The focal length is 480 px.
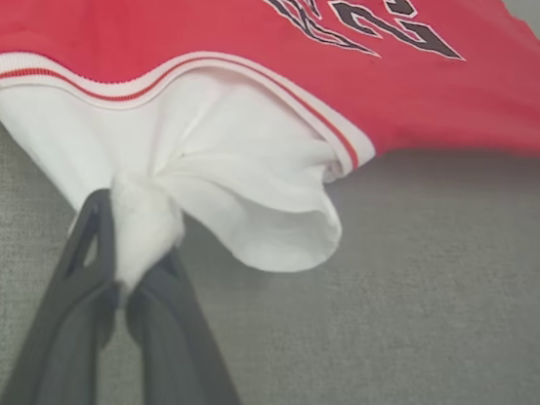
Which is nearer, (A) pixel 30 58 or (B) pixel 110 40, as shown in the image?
(A) pixel 30 58

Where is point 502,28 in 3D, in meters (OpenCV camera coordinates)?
(0.177, -0.137, 0.417)

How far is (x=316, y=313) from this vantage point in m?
0.200

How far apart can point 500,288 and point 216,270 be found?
15.1cm

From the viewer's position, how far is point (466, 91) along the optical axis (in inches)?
12.74

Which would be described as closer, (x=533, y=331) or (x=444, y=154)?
(x=533, y=331)

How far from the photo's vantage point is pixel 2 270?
0.471 feet

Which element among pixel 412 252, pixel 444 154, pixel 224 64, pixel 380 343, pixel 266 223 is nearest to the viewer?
pixel 266 223

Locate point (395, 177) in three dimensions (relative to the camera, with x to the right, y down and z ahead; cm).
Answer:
(6.1, -1.3, 26.1)

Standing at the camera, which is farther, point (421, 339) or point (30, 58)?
point (421, 339)

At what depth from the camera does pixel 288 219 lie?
0.160 meters

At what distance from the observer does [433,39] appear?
0.354 metres

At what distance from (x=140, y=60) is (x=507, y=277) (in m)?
0.206

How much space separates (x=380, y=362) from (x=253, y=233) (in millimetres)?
83

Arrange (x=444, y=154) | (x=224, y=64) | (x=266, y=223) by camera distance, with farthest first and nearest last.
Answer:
(x=444, y=154)
(x=224, y=64)
(x=266, y=223)

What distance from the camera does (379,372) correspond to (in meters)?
0.204

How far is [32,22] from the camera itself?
177 mm

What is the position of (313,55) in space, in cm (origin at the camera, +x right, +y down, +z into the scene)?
(2.3, -7.8, 26.3)

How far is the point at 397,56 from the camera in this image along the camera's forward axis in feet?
1.032

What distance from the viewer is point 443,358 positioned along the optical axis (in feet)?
0.736

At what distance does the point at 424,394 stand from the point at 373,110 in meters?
0.129

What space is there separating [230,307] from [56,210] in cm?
7.4

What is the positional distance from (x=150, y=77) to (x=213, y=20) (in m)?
0.075
